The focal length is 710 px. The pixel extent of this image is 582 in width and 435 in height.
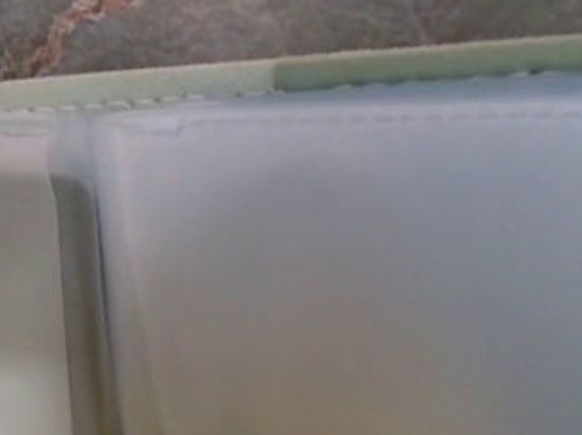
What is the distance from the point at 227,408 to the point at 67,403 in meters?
0.02

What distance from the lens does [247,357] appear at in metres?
0.08

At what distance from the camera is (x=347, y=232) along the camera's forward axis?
2.88 inches

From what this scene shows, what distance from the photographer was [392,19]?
72mm

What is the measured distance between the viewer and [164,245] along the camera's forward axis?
77 millimetres

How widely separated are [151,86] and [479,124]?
0.110 ft

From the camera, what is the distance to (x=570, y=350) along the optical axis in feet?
0.23

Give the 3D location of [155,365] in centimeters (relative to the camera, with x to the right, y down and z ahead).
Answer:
(-1.6, 1.7, 8.1)

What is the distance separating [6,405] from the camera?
0.09 meters

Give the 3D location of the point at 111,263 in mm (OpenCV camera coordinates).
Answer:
(-20, 5, 79)

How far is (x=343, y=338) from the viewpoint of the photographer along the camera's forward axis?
0.07 metres

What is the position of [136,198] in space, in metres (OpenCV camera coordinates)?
(-0.017, -0.002, 0.077)

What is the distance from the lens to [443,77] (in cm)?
7.2

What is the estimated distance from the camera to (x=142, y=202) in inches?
3.01

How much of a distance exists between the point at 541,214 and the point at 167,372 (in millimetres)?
43

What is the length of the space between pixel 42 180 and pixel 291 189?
0.094 feet

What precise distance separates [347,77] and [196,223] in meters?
0.02
